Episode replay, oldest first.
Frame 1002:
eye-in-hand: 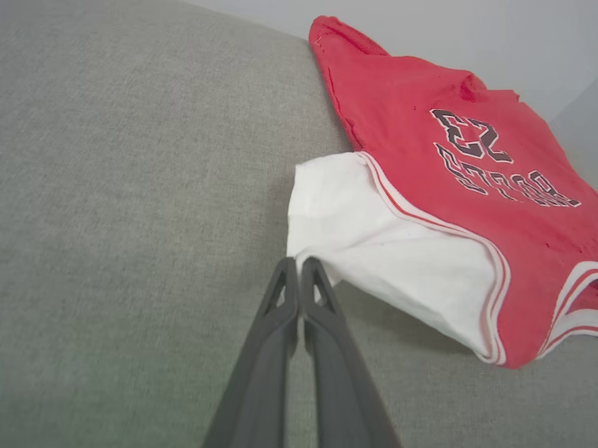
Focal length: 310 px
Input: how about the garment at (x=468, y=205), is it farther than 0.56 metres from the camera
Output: nope
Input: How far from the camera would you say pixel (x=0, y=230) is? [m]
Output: approx. 0.156 metres
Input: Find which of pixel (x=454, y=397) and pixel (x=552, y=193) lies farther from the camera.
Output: pixel (x=552, y=193)
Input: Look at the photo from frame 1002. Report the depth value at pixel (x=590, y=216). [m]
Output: approx. 0.299 metres
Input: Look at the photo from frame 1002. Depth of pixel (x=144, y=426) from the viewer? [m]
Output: approx. 0.134 metres
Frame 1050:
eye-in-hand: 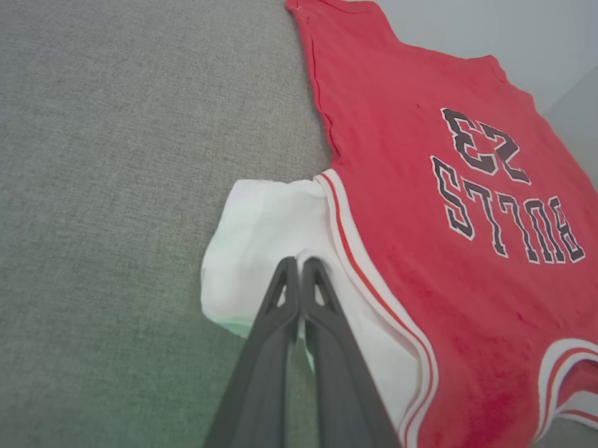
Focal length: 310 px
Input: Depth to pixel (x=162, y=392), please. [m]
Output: approx. 0.118 metres
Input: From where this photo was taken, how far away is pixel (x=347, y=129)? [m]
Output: approx. 0.210 metres
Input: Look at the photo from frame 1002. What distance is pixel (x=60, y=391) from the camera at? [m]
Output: approx. 0.132 metres
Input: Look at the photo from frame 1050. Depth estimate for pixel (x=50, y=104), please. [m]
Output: approx. 0.158 metres
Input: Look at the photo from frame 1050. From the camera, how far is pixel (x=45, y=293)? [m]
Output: approx. 0.120 metres
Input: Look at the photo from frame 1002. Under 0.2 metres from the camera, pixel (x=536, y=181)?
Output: nope
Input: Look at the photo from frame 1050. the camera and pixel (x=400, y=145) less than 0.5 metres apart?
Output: yep
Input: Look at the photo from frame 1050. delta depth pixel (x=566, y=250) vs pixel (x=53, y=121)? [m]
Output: approx. 0.087 metres
